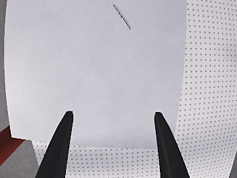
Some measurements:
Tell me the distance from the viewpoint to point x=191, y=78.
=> I'd say 39.2 centimeters.
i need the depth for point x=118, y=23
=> Roughly 36.4 centimeters from the viewpoint.
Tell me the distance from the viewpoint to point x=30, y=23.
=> Maybe 35.7 centimeters.
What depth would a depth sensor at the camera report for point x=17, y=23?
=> Point x=17, y=23 sits about 35.5 centimeters away.
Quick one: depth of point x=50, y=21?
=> 35.8 centimeters from the camera.
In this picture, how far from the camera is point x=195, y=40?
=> Estimated at 37.4 centimeters.
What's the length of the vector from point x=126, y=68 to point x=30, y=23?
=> About 24.9 centimeters.
